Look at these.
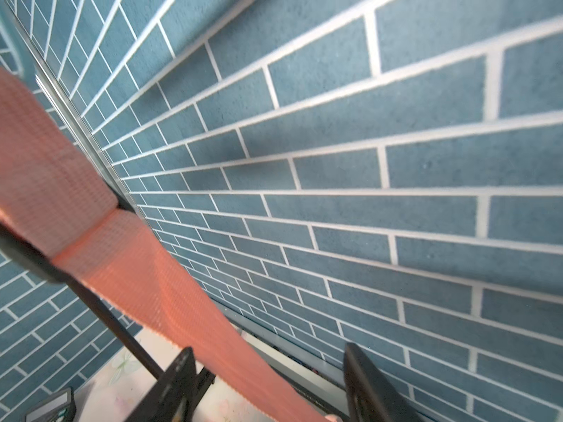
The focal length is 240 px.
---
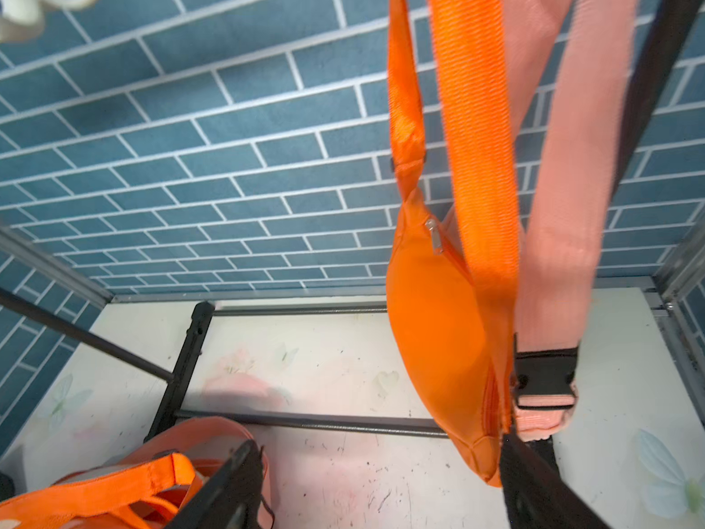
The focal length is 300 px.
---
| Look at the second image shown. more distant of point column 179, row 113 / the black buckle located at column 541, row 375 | Point column 179, row 113. |
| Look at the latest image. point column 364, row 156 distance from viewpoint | 398 millimetres. |
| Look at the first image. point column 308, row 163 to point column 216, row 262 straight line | 368 millimetres. |
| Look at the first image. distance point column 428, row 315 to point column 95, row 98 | 654 millimetres. |
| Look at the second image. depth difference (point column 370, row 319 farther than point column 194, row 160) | 94 millimetres. |
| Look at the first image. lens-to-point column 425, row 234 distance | 212 millimetres. |
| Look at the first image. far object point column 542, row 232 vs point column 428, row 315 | Point column 428, row 315. |
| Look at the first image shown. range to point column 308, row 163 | 244 millimetres. |
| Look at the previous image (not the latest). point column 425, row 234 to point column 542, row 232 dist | 65 millimetres. |
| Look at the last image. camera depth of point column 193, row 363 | 592 millimetres. |
